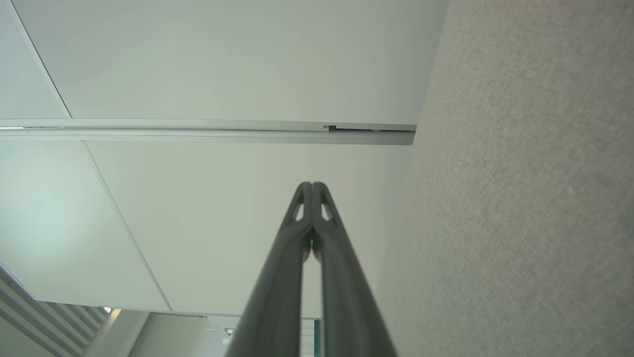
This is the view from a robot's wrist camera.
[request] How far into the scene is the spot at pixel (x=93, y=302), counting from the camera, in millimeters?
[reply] 1254 millimeters.
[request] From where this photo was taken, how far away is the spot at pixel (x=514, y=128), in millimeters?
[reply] 172 millimeters.
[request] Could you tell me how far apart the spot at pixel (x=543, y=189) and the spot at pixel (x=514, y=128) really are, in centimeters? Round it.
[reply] 5 centimeters.
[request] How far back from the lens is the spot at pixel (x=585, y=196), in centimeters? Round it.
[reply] 12 centimeters.
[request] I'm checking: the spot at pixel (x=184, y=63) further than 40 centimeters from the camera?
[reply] Yes.
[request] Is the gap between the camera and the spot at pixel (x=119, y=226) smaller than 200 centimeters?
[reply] Yes.
